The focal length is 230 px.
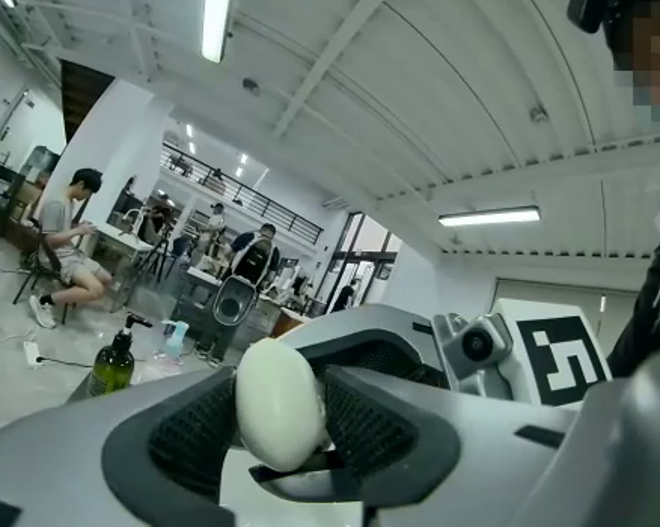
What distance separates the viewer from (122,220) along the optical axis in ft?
6.85

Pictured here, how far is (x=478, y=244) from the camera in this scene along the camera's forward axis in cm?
367.5

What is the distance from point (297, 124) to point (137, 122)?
2.00 m

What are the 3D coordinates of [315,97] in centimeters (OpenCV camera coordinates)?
(-7.9, -168.3, 199.6)

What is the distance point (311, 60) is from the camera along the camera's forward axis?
1582mm

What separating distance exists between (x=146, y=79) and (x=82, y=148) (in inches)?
48.87

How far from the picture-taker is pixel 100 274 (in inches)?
53.43

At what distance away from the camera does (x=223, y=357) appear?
209.3 cm

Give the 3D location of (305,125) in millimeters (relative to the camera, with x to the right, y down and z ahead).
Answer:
(-245, -1666, 2481)

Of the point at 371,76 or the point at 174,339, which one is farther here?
the point at 371,76

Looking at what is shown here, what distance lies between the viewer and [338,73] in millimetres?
1651

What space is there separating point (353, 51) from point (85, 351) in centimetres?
304.4

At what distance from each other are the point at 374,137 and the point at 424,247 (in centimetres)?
258.6

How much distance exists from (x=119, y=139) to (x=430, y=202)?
4.04 m

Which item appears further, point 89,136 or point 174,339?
point 89,136

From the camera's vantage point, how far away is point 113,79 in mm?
1736

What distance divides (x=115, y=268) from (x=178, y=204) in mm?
3509

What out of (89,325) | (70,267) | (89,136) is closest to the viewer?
(70,267)

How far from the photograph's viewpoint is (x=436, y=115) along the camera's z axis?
1.76 metres

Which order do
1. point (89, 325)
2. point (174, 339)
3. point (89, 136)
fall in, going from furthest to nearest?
point (89, 136)
point (89, 325)
point (174, 339)

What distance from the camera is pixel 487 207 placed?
2.63m

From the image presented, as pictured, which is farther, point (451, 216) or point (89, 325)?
point (451, 216)

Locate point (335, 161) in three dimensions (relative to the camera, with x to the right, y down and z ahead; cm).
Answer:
(10.9, -142.2, 305.5)
